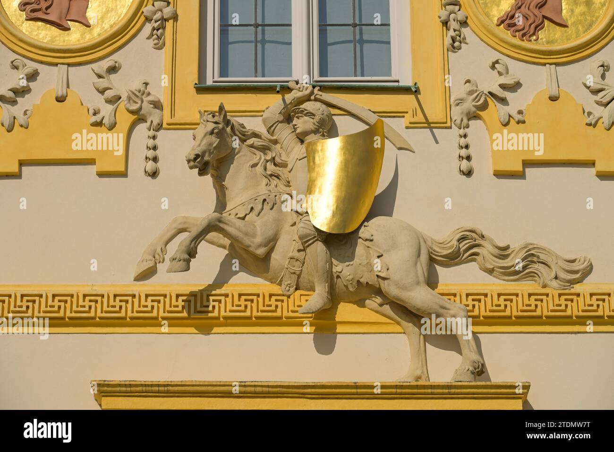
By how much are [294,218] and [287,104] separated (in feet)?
3.16

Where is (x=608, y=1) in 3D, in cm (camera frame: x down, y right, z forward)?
(-186, 250, 990)

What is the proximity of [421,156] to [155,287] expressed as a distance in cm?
232

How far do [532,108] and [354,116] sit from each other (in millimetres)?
1422

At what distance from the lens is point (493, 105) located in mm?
9492

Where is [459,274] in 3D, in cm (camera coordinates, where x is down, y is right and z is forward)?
(37, 116, 905)

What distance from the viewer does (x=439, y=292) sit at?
29.2 ft

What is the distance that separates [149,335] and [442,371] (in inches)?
85.4

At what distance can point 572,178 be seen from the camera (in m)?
9.35

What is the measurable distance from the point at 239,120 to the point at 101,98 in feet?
3.67

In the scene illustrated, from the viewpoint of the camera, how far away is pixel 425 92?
952 cm

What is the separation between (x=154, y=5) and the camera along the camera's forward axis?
384 inches

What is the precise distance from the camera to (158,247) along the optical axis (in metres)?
8.93

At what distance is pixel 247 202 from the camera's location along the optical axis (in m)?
9.02

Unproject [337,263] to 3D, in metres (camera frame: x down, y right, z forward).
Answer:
(0.27, 0.23, 8.84)

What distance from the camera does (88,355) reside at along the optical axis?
876 centimetres

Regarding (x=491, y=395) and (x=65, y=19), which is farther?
(x=65, y=19)

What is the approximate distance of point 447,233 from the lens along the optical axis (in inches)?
360

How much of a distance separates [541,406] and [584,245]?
1.33 meters
